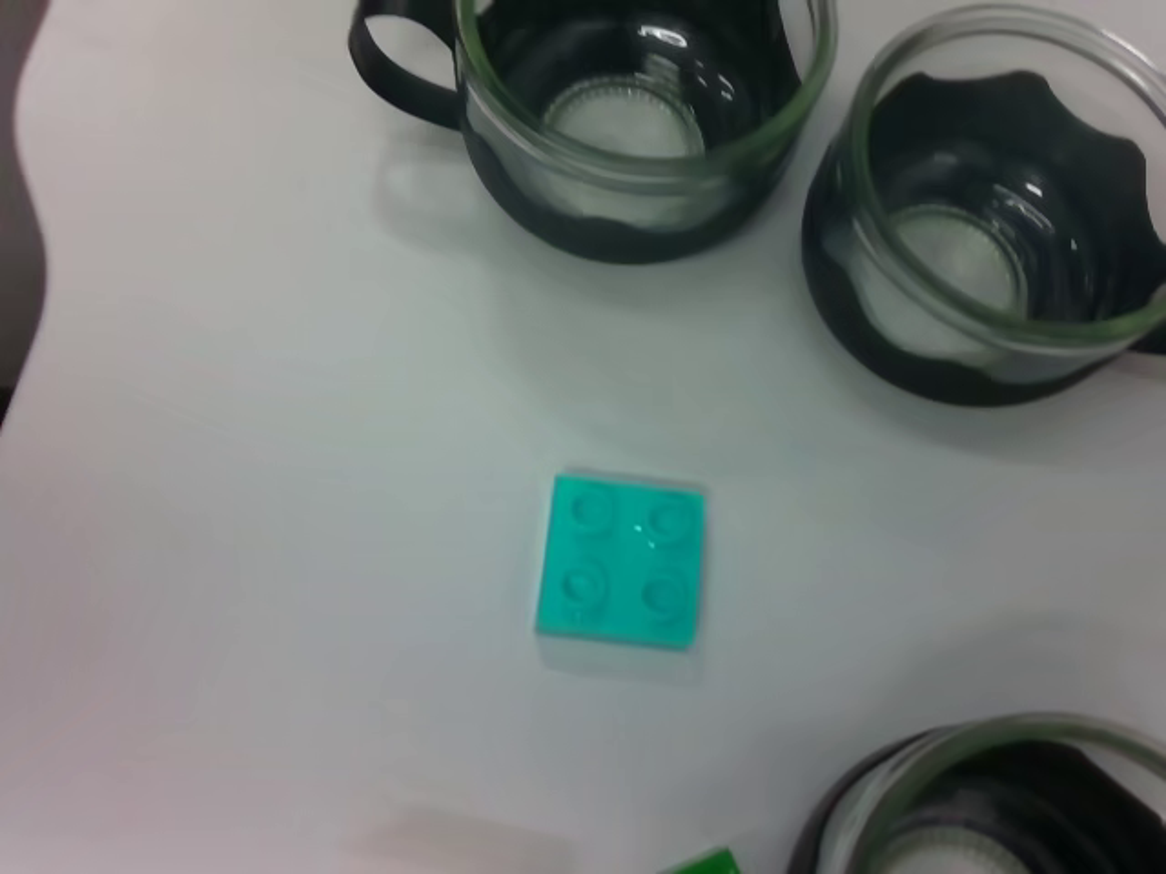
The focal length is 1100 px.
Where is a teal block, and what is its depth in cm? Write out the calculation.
Location: (620, 559)
Edge pixels: (615, 644), (632, 479)
Span in the image = √((632 − 615)² + (644 − 479)²) = 166 px
Real span ≈ 3.4 cm
Depth = focal length × real span / span in the image = 1100 × 3.4 / 166 = 22.5 cm
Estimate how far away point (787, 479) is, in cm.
24.1
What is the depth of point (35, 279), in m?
0.242
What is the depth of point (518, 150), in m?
0.219
